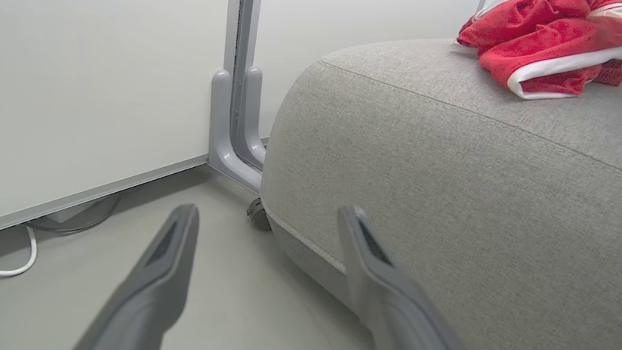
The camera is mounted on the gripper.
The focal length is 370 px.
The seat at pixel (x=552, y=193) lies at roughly 0.286 m from the camera.
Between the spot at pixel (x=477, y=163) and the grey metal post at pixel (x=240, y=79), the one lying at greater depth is the grey metal post at pixel (x=240, y=79).
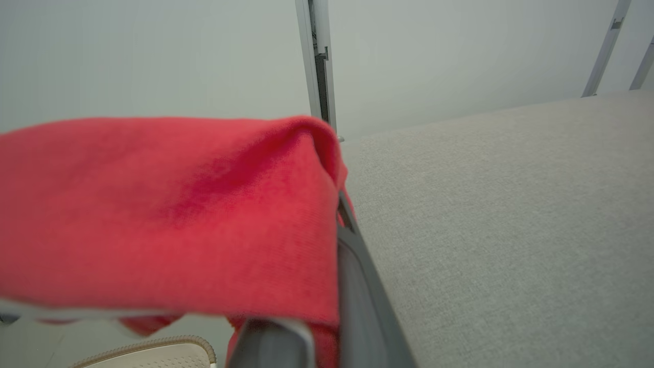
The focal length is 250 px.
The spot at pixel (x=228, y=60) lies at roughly 0.599 m from the camera.
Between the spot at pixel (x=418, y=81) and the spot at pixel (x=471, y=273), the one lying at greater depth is the spot at pixel (x=418, y=81).
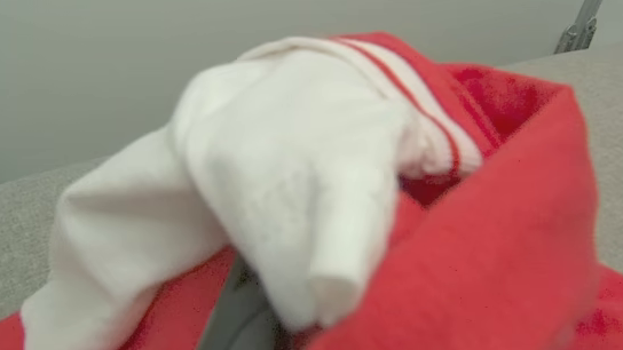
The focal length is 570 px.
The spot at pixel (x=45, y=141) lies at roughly 0.538 m from the camera.
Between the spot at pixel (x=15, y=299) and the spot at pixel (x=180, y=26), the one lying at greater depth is the spot at pixel (x=180, y=26).
